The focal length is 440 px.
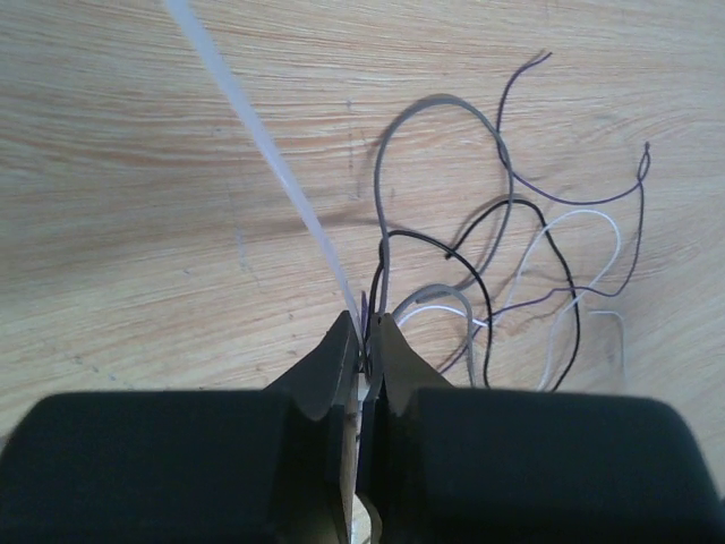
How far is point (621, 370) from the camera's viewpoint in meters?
0.385

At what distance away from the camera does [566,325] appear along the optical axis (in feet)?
1.087

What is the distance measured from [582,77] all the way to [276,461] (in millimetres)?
358

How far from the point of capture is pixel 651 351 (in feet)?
1.362

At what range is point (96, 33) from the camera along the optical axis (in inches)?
6.02

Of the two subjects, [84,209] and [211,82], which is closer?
[84,209]

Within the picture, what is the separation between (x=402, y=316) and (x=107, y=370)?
0.141 metres

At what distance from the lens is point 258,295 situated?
19.4cm

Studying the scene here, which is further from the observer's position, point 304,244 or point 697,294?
point 697,294

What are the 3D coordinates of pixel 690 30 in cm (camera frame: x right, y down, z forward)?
(30.1, -22.4, 40.4)

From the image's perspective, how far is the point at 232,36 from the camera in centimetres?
17.9

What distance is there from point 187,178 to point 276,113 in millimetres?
49

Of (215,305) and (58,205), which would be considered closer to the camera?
(58,205)

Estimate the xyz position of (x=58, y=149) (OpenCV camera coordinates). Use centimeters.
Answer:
(-10.4, -4.2, 14.9)

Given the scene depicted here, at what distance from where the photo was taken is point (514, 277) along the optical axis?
293 mm

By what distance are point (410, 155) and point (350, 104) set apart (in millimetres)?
43

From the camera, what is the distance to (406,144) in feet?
0.766

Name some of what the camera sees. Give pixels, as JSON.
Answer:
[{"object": "zip tie", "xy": [272, 159]}]
